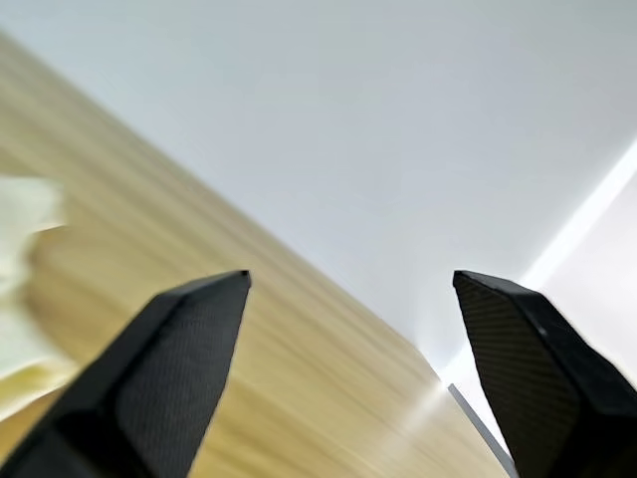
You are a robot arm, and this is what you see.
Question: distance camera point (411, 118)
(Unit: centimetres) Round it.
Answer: 59 centimetres

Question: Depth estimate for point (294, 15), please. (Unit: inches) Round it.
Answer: 20 inches

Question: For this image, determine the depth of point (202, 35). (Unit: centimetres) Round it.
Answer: 50 centimetres

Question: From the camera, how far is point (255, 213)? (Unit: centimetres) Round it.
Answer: 61 centimetres

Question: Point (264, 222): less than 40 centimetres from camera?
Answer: Nope

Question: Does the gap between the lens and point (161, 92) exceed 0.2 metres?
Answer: Yep

